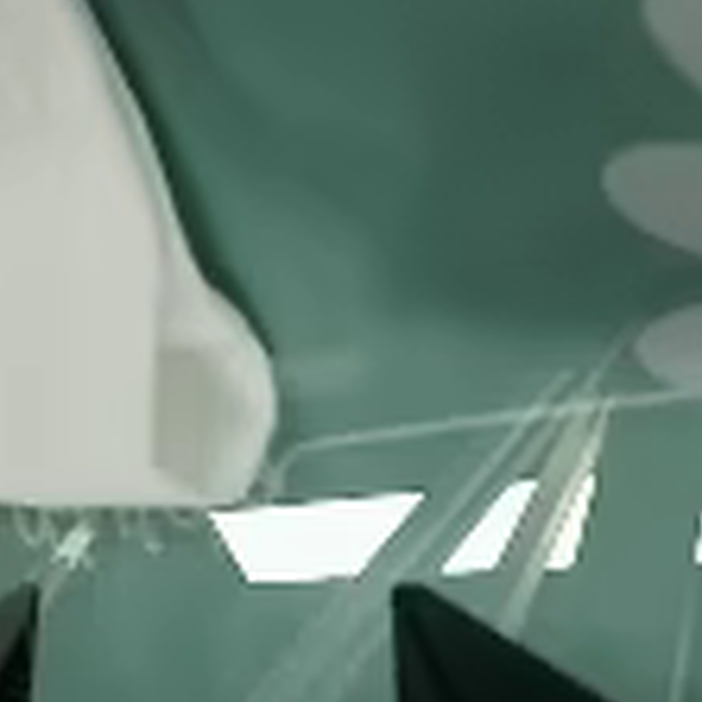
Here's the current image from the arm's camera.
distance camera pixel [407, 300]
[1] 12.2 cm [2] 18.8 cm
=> 2
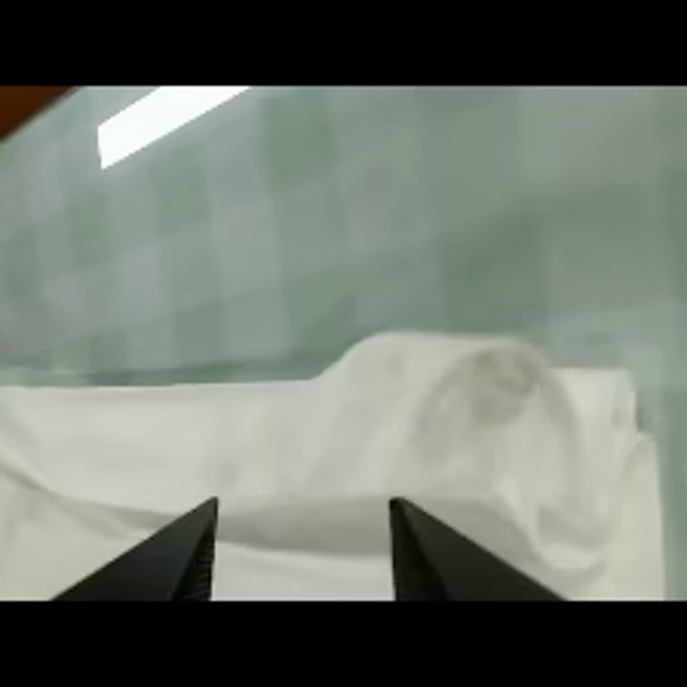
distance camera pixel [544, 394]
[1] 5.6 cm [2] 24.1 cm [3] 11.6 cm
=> 2
